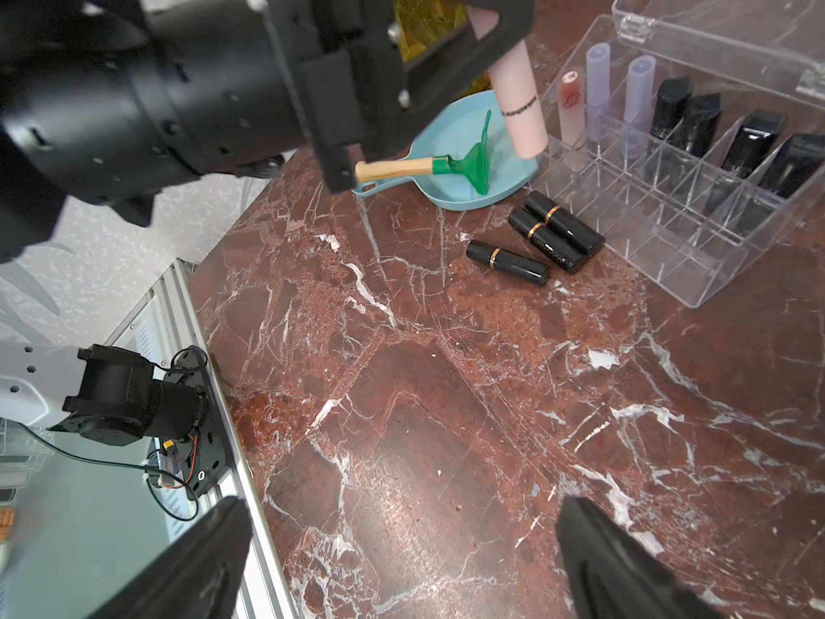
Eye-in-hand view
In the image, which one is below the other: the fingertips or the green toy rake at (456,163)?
the fingertips
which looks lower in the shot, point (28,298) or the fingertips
the fingertips
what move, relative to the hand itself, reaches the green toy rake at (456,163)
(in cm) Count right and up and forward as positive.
+6, +5, +36
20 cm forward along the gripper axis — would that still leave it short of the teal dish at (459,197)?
yep
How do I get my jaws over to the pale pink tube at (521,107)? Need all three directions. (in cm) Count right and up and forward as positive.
+6, +10, +14
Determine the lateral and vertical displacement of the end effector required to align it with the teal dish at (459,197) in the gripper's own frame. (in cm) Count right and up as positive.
+6, +2
